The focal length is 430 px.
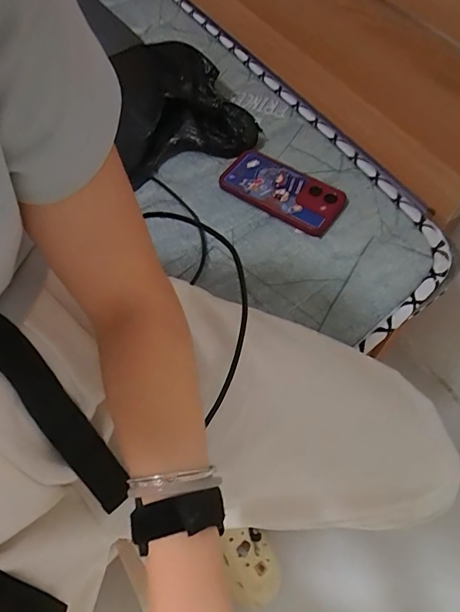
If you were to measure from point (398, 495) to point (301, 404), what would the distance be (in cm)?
12.8

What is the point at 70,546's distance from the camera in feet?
1.228

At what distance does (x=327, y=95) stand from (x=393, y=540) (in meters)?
0.735

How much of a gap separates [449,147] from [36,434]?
0.688 metres

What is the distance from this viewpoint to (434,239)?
0.540 m

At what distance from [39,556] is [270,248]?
399 millimetres

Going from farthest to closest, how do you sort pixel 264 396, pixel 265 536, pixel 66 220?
pixel 265 536 > pixel 264 396 > pixel 66 220

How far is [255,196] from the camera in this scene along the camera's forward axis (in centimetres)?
58.0

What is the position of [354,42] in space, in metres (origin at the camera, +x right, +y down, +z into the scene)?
(0.191, -0.404, 0.662)

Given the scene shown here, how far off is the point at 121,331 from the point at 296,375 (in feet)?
0.611

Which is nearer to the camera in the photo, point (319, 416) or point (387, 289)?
point (319, 416)

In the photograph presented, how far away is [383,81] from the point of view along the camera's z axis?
672 millimetres

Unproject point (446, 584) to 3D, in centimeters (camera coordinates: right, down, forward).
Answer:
(36.5, 47.1, 72.9)

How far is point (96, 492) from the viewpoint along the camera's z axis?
0.365 m

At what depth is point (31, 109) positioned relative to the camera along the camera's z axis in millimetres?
190

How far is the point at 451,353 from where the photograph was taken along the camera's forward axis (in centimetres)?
83.2

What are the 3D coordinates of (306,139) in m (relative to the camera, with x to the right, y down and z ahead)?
(0.113, -0.246, 0.640)

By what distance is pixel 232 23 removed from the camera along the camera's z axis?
0.714 metres

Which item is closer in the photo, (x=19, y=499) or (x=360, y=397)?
(x=19, y=499)

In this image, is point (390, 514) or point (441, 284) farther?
point (441, 284)

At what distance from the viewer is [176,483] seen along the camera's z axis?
26.7 centimetres

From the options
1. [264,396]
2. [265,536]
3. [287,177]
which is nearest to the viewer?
[264,396]

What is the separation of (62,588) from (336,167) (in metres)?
0.583
